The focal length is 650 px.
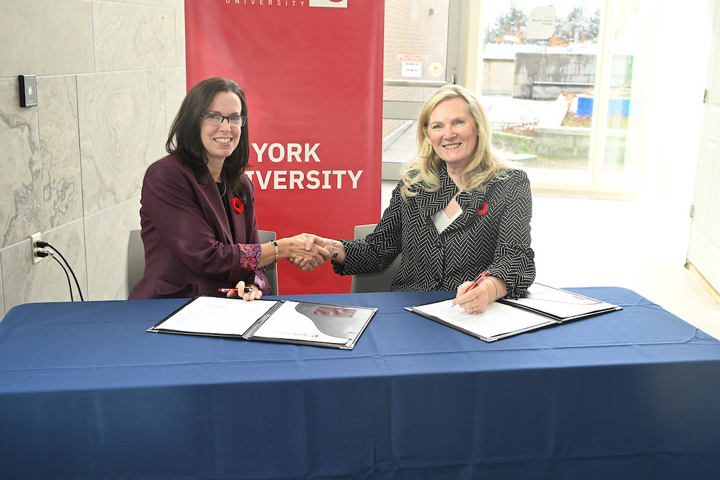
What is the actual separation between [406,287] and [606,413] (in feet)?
2.98

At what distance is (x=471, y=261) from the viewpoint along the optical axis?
84.4 inches

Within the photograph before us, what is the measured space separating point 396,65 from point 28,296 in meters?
4.69

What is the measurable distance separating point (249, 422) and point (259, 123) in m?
1.84

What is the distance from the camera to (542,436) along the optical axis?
4.91 feet

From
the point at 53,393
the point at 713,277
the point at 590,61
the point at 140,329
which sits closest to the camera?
the point at 53,393

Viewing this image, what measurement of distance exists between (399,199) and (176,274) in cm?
81

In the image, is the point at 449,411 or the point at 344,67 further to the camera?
the point at 344,67

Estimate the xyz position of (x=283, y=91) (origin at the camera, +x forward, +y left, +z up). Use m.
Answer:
(2.96, 0.35, 0.67)

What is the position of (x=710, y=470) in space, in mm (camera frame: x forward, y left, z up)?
(1532, -822, -541)

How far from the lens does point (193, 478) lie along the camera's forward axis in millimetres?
1401

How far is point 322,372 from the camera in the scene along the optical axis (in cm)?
142

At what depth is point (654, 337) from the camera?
1634 mm

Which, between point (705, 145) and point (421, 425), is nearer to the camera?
point (421, 425)

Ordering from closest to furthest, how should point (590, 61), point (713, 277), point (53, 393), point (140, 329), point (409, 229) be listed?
point (53, 393) < point (140, 329) < point (409, 229) < point (713, 277) < point (590, 61)

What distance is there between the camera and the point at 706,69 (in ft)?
15.6

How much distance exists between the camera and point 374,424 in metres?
1.43

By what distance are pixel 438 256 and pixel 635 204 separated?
17.3 feet

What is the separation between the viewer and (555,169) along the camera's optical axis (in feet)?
24.3

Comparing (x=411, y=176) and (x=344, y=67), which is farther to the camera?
(x=344, y=67)

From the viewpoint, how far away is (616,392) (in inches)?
58.7

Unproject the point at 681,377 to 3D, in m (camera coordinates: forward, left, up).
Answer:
(1.50, -0.74, -0.32)

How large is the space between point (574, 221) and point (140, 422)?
537cm
